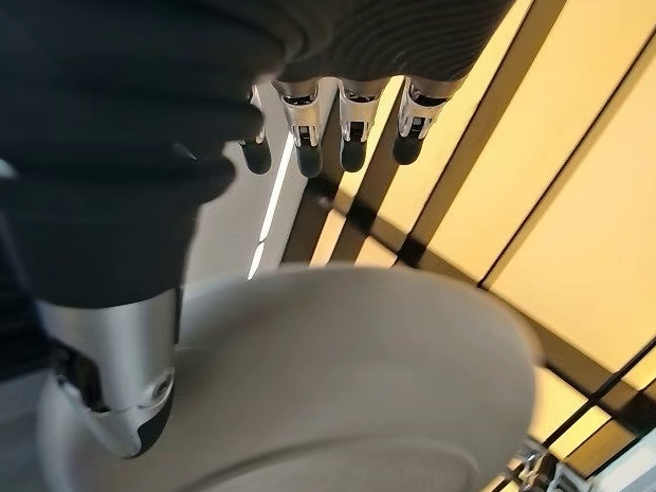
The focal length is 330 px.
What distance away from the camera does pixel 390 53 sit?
84 mm

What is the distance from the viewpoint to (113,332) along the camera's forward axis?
0.223ft

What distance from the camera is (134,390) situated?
7.5 cm

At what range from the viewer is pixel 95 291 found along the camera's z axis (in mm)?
63

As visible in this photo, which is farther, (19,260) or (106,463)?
(106,463)

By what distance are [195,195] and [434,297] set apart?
10.0 cm

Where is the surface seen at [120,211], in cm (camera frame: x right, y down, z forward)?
(-3.5, -0.6, 5.6)

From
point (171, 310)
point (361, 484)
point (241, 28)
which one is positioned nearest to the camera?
point (241, 28)

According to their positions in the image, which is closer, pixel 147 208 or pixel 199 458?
pixel 147 208

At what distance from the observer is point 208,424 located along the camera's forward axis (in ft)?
0.425

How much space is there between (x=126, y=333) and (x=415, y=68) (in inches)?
3.73

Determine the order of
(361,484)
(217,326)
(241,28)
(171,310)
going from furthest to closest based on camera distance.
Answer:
(361,484) > (217,326) > (171,310) > (241,28)

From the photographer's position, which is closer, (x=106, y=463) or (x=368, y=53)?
(x=368, y=53)

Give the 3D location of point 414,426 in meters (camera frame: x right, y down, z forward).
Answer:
(0.041, 0.087, 0.159)

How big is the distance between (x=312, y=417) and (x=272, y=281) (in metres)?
0.071

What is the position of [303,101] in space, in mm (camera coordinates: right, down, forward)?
(-12, -70, 165)

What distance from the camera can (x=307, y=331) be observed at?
0.391 feet

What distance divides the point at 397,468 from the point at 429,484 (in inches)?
0.96

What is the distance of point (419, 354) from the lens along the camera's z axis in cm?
13.5

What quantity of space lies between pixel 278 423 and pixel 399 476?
7.2 centimetres

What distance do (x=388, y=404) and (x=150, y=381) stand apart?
10.8cm

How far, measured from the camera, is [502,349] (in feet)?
0.475

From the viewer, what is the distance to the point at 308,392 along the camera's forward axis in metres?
0.137
